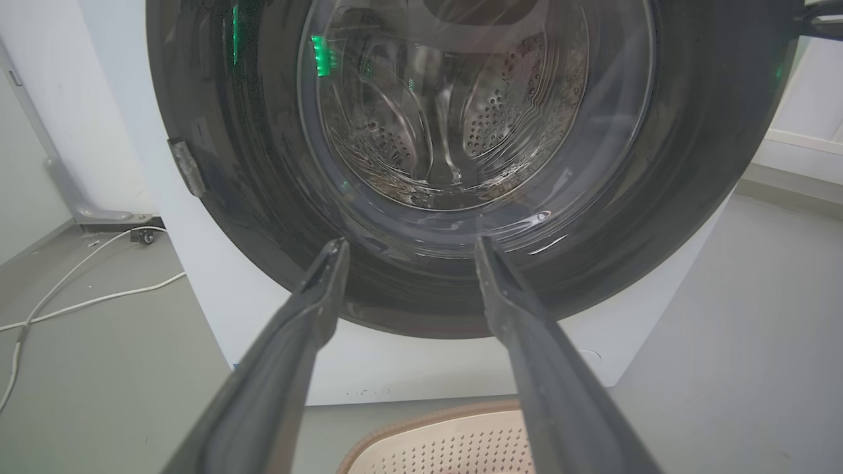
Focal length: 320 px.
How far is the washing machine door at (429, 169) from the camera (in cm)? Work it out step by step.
Actual size ≈ 48.8 cm
Edges: (179, 169), (745, 169)
Size in the image = 745 - 179 = 566 px
Distance from the camera = focal length · actual size / size in the image = 320 · 48.8 / 566 = 27.6 cm
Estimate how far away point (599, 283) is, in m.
0.347
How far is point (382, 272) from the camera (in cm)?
34.6
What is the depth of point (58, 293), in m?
0.760
